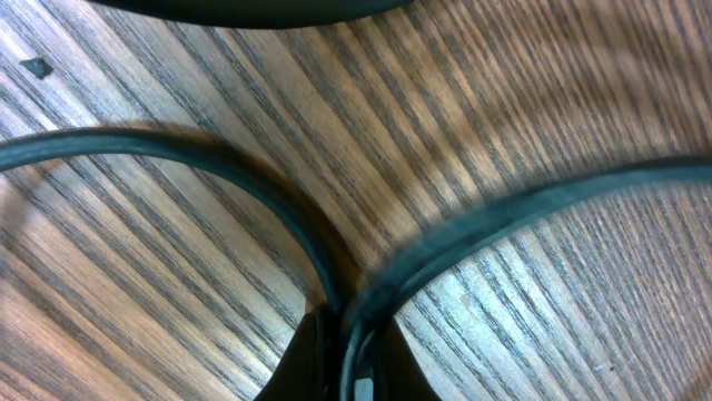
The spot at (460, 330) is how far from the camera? It's about 0.097 meters away.
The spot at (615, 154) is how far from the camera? It's about 0.082 meters away.
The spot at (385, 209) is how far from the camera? It's about 0.087 meters away.
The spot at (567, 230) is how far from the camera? It's about 0.088 meters away.
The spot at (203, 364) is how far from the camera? It's about 0.101 meters away.
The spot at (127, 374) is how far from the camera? It's about 0.103 meters away.
